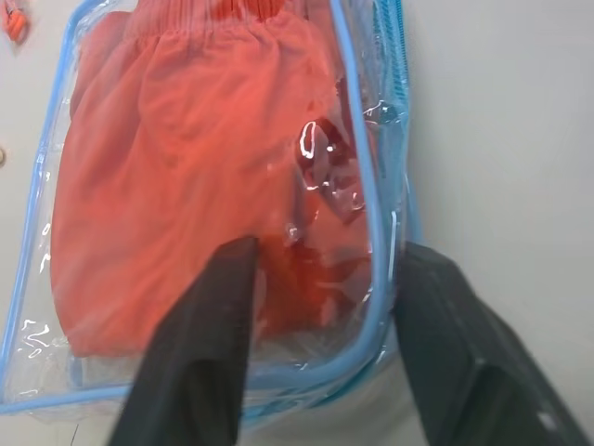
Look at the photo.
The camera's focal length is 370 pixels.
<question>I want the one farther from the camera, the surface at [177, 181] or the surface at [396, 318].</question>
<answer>surface at [177, 181]</answer>
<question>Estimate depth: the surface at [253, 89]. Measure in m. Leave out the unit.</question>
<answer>0.110</answer>
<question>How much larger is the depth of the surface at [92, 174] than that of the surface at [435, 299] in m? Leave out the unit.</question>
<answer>0.063</answer>
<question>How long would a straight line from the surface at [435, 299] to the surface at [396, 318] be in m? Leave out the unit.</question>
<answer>0.015</answer>
